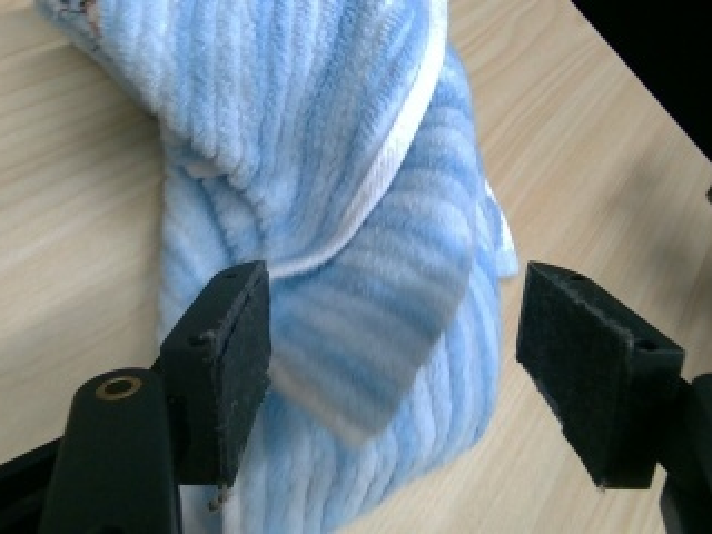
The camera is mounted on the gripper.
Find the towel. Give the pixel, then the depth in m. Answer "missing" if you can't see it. (372, 256), 0.121 m
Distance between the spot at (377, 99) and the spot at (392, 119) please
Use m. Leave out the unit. 0.007
